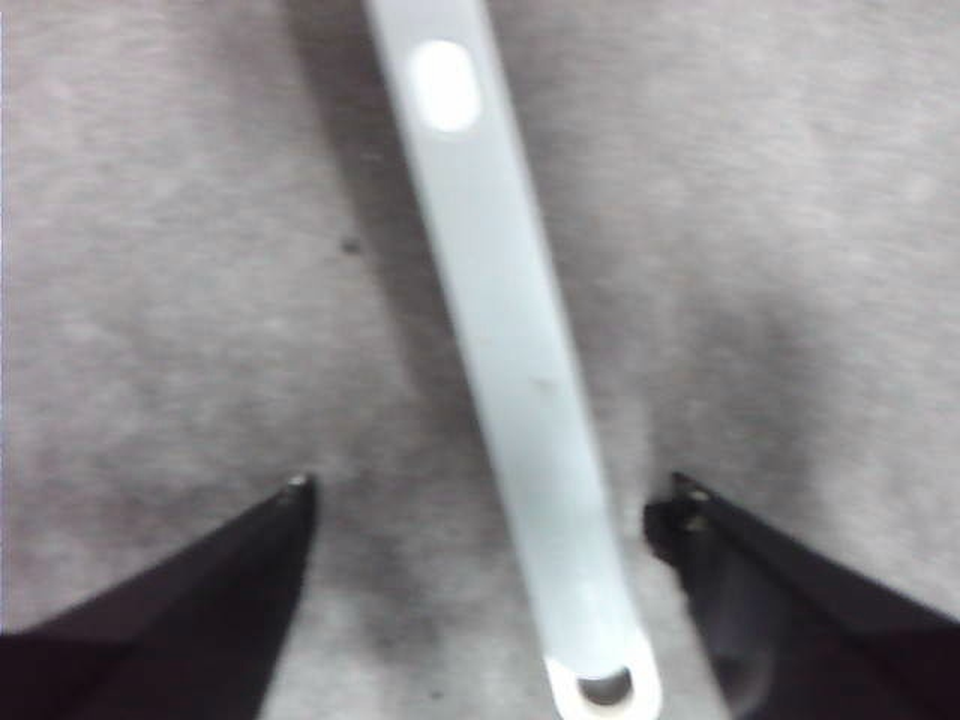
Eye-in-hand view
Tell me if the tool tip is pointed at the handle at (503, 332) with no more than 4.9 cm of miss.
yep

